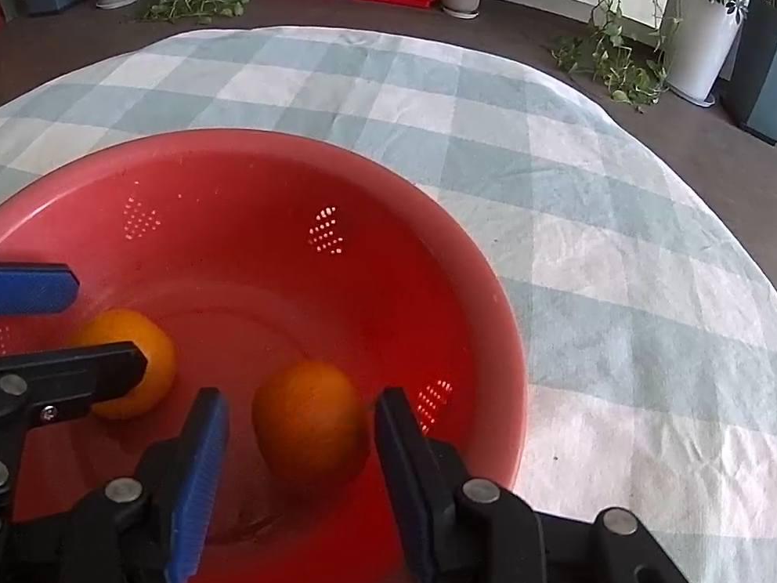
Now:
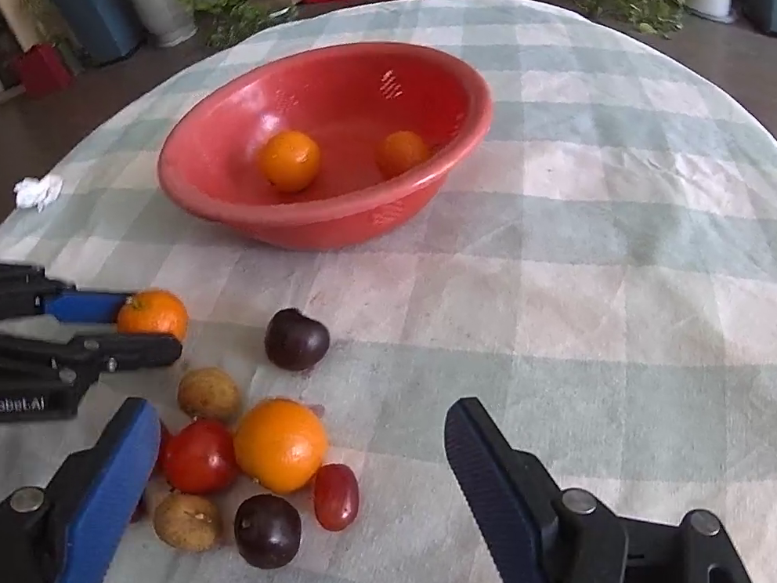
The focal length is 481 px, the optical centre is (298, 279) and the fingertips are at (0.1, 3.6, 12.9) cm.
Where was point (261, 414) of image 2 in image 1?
out of view
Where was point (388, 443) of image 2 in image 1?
out of view
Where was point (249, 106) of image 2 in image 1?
[81, 219]
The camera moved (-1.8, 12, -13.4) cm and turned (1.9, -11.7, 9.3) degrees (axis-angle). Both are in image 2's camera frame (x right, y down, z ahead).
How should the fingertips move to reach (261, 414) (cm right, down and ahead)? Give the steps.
In image 1: out of view, so can't triangulate
Estimated depth ≈ 18.3 cm
Right of the camera ≈ -1.5 cm
Down from the camera ≈ 5.3 cm
From the fingertips = (right, down, depth) - fingertips = (-1.5, 5.3, 18.3) - (0.1, 3.6, 12.9) = (-1.6, 1.7, 5.4) cm
Between the fingers? no
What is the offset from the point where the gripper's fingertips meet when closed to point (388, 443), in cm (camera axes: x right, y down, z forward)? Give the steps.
In image 1: out of view, so can't triangulate
Estimated depth ≈ 19.0 cm
Right of the camera ≈ 3.8 cm
Down from the camera ≈ 6.8 cm
From the fingertips = (right, down, depth) - fingertips = (3.8, 6.8, 19.0) - (0.1, 3.6, 12.9) = (3.7, 3.2, 6.1) cm
Between the fingers? no
